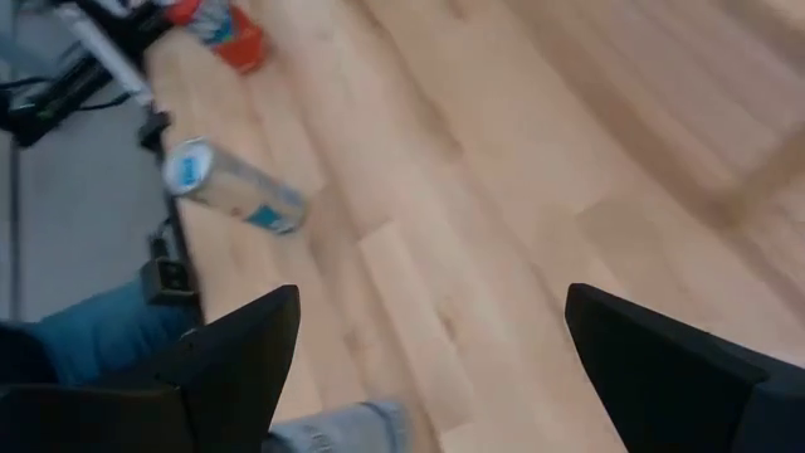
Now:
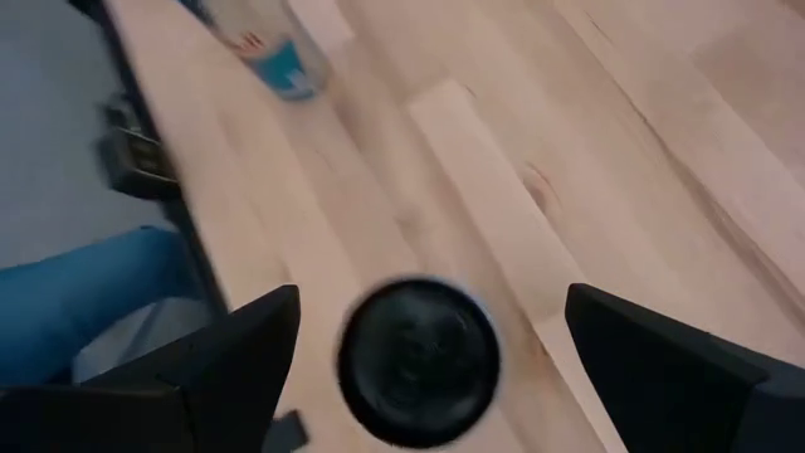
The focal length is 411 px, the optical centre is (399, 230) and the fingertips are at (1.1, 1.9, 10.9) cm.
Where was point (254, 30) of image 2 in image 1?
[238, 205]
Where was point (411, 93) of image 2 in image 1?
[362, 233]
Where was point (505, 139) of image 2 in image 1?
[428, 276]
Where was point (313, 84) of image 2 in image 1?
[293, 223]
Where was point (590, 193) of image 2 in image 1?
[488, 326]
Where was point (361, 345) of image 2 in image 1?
out of view
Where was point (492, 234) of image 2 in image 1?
[413, 354]
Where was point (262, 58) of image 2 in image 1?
[250, 216]
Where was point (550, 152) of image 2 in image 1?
[461, 290]
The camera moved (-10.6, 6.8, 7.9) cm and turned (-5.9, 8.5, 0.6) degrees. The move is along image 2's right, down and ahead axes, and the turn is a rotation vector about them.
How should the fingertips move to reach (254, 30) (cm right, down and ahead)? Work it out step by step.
Match in image 1: (238, 205)
Lens distortion: small
Without the rotation = (238, 205) rotated by (5.9, -8.5, -0.6) degrees = (160, 161)
Shift in y = 161 - 30 = 131 px
Pixels from centre = 161 - 230 = -69 px
Depth = (focal length * move down - pixels from centre * move ahead) / shift = (411 * 6.8 - (-69) * 7.9) / 131 = (2794.8 - (-545.1)) / 131 = 3339.9 / 131 = 25.5 cm
Right of the camera = (x - centre x) * depth / focal length = (254 - 399) * 25.5 / 411 = -9.0 cm
Down from the camera = (y - centre y) * depth / focal length = (30 - 230) * 25.5 / 411 = -12.4 cm
Offset = (right, down, depth) - fingertips = (-9.0, -12.4, 25.5) - (1.1, 1.9, 10.9) = (-10.1, -14.3, 14.6) cm
Would closing now pinch that exact spot? no
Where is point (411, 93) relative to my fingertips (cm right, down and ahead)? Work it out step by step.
Match in image 1: (362, 233)
Lens distortion: small
Without the rotation = (362, 233) rotated by (5.9, -8.5, -0.6) degrees = (299, 191)
Shift in x = 299 - 411 = -112 px
Pixels from centre = 299 - 399 = -100 px
Depth = (focal length * move right - pixels from centre * move ahead) / shift = (411 * (-10.6) - (-100) * 7.9) / (-112) = (-4356.6 - (-790)) / (-112) = -3566.6 / (-112) = 31.8 cm
Right of the camera = (x - centre x) * depth / focal length = (411 - 399) * 31.8 / 411 = 0.9 cm
Down from the camera = (y - centre y) * depth / focal length = (93 - 230) * 31.8 / 411 = -10.6 cm
Offset = (right, down, depth) - fingertips = (0.9, -10.6, 31.8) - (1.1, 1.9, 10.9) = (-0.2, -12.5, 20.9) cm
Would closing now pinch that exact spot? no
